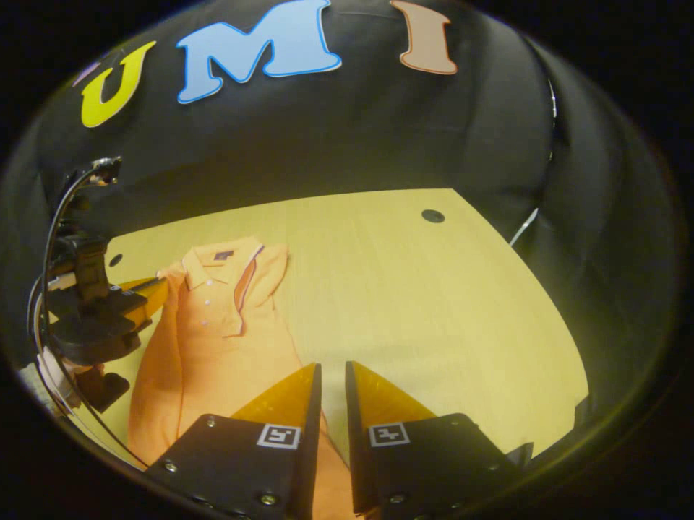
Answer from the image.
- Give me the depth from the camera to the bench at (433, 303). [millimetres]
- ~338mm
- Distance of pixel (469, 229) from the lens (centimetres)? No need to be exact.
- ~48cm
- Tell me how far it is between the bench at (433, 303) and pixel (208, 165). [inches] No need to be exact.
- ~24in
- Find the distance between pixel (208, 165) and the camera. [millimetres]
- ~464mm
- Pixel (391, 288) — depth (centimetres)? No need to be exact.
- ~37cm
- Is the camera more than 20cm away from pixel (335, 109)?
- yes
